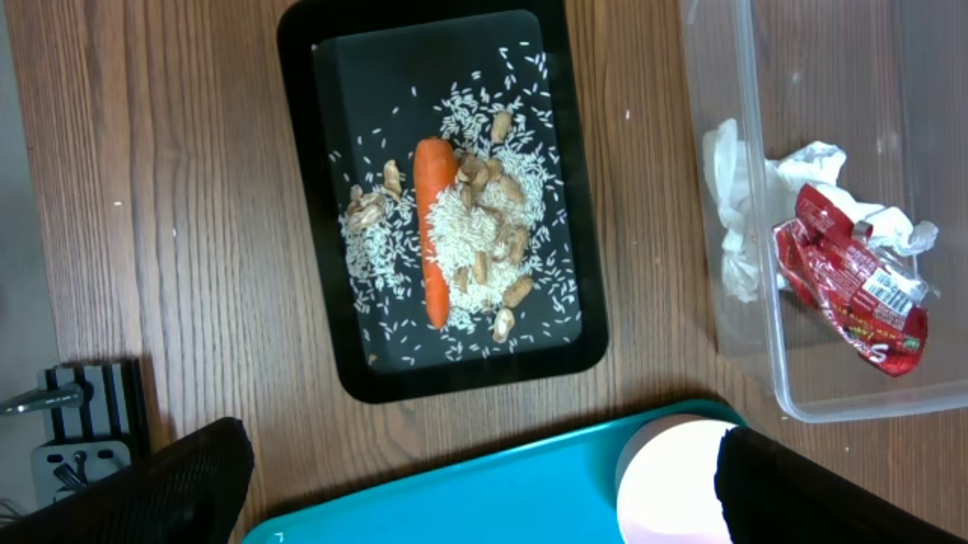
In image space from the wrist cam, does the gripper go up or down toward the teal tray at (530,493)?
a) down
b) up
a) down

How far does the TCP still need to travel forward to reach the level of the teal tray at (530,493)?
a) 19.9 centimetres
b) 42.3 centimetres
c) 9.4 centimetres
a) 19.9 centimetres

Straight-line distance, gripper fingertips to the black tray at (351,76)?
a) 21.9 centimetres
b) 32.5 centimetres
b) 32.5 centimetres

For alignment with the teal tray at (530,493), is a rightward move of the end effector required?
a) Yes
b) No
a) Yes

